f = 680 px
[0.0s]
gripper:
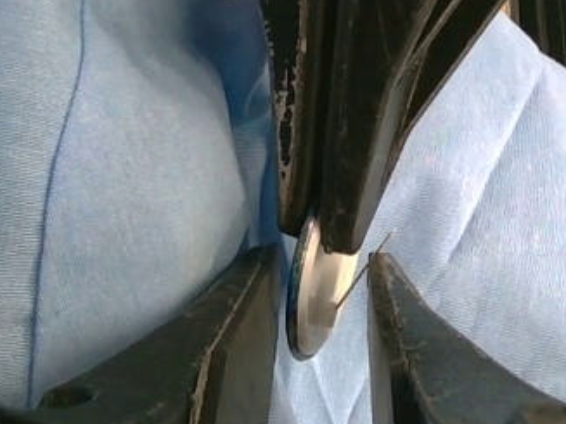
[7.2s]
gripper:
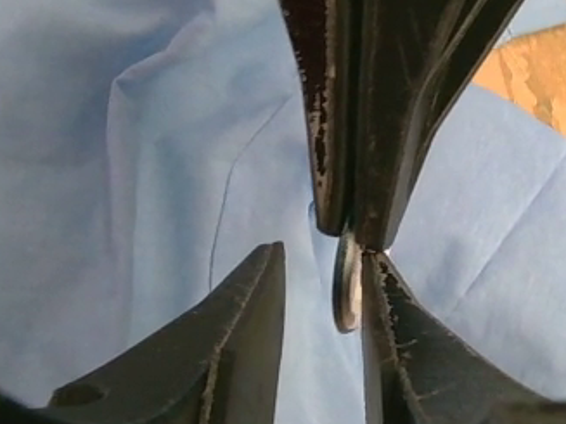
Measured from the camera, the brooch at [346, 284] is 5.7 in away.
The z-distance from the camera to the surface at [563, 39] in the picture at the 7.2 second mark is 14.7 in.
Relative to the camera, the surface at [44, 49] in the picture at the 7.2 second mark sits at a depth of 9.6 in.
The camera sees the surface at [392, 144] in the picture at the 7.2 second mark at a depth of 4.8 in.
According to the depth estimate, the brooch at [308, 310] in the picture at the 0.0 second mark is 5.4 in from the camera.
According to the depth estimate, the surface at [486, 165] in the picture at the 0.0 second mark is 6.9 in from the camera.
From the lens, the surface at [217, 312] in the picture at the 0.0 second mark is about 4.2 in away.
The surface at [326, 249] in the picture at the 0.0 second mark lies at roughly 5.2 in from the camera.
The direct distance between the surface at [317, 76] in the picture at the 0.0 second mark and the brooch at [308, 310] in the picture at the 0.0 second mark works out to 1.9 in.
